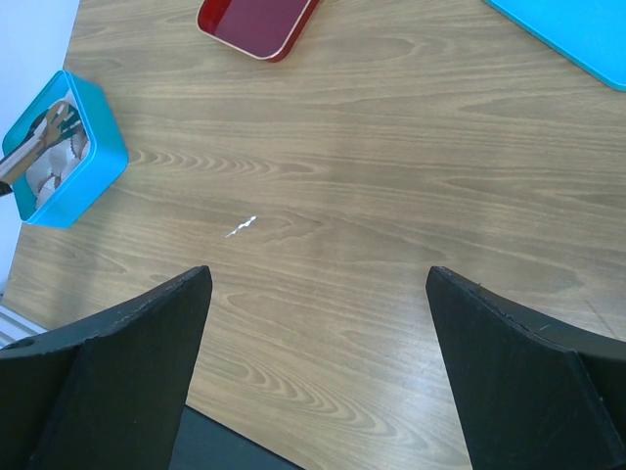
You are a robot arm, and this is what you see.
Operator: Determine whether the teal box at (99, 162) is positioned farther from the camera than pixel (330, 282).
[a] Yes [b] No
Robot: a
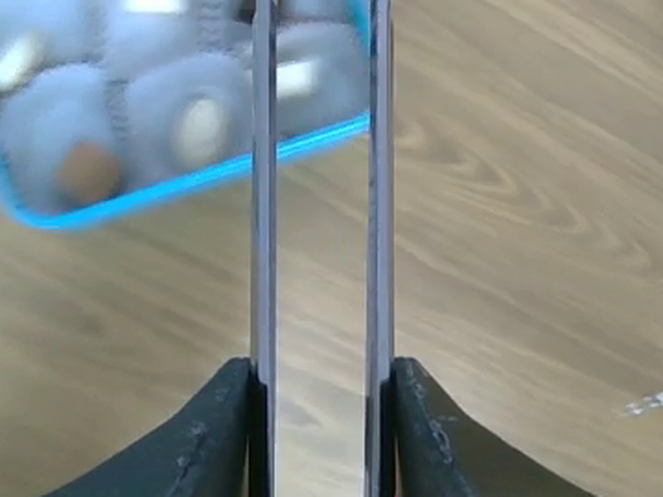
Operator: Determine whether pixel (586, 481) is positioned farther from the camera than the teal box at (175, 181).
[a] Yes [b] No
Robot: a
